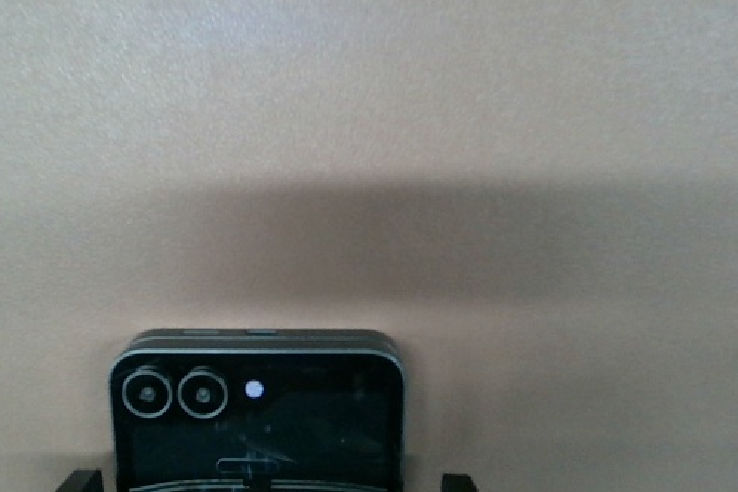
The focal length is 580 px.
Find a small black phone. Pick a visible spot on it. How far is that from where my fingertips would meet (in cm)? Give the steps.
Where the fingertips would meet: pixel (276, 488), depth ~ 16.4 cm
Small black phone: pixel (260, 436), depth ~ 14.0 cm
Forward = object depth - fingertip depth = 14.0 - 16.4 = -2.4 cm
Right of the fingertips ~ -0.2 cm
Down from the fingertips ~ -2.1 cm
Total distance = sqrt(forward**2 + right**2 + down**2) = sqrt((-2.4)**2 + (-0.2)**2 + (-2.1)**2) = 3.2 cm
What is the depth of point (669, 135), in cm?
13.6
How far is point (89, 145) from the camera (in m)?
0.14
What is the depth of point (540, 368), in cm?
15.0
